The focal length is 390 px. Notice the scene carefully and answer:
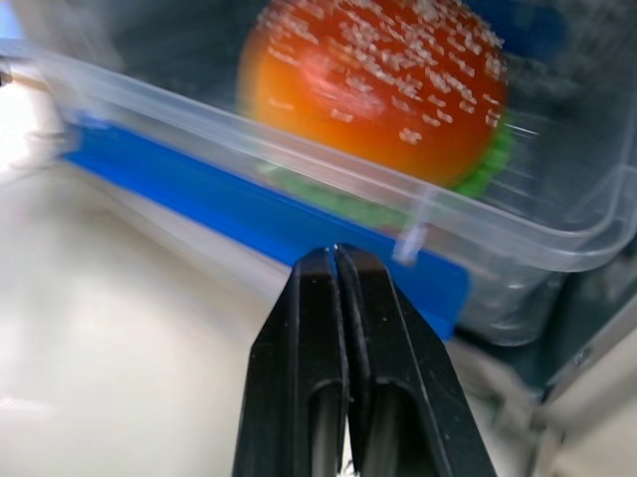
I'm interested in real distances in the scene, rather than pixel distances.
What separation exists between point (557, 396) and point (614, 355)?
0.091 feet

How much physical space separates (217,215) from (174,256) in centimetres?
7.8

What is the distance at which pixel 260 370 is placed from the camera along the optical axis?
0.060 metres

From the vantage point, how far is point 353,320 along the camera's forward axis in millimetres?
67

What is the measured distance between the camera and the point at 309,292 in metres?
0.071

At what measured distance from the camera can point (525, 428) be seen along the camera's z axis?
12.5cm

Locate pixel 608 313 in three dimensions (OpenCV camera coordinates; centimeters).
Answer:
(7.5, 2.0, 10.0)

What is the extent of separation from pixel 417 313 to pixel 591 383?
6.9 centimetres

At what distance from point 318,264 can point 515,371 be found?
9.0 cm

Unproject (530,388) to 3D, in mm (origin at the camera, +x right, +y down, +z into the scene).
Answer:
(69, 48, 124)

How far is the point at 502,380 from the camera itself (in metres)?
0.128

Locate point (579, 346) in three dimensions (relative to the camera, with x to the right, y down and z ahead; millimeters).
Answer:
(76, 31, 111)

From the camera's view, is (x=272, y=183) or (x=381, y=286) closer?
(x=381, y=286)

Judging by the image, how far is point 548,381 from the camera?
0.122 m

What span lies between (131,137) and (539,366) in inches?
7.32

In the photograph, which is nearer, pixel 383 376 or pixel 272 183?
pixel 383 376

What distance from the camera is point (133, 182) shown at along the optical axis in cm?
16.4

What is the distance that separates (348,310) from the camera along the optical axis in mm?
69

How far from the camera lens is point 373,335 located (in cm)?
6.4
